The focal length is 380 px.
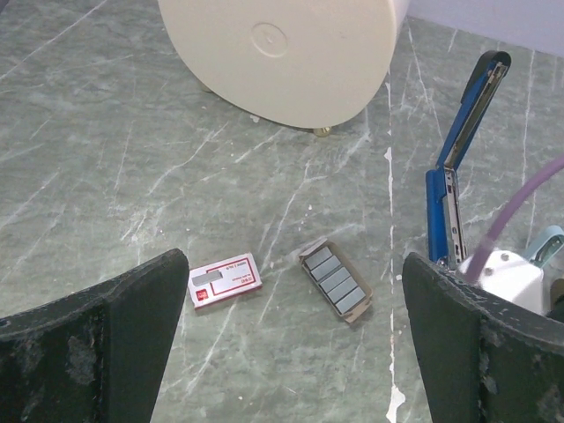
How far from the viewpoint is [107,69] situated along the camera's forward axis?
0.48 metres

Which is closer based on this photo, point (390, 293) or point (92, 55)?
point (390, 293)

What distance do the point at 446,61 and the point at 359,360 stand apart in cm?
47.8

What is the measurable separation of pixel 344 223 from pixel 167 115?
246 millimetres

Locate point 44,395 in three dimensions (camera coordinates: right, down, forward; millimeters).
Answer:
(-43, 34, 72)

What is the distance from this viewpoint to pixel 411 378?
378 mm

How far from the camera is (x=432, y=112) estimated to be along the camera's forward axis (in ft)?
1.76

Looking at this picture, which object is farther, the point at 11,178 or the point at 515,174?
the point at 515,174

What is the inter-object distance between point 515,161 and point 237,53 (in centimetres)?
41.2

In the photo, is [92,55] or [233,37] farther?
[92,55]

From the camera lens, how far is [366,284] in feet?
1.34

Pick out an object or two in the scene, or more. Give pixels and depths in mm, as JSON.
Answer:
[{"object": "pale-blue capsule", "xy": [545, 242], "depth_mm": 404}]

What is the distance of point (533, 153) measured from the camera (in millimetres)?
534

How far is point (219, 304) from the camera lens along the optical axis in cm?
38.2

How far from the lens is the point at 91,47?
1.595ft

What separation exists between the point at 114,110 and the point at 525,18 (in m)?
0.64

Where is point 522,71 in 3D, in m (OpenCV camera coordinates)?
(0.404, -0.235, 0.608)

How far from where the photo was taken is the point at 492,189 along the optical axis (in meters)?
0.49
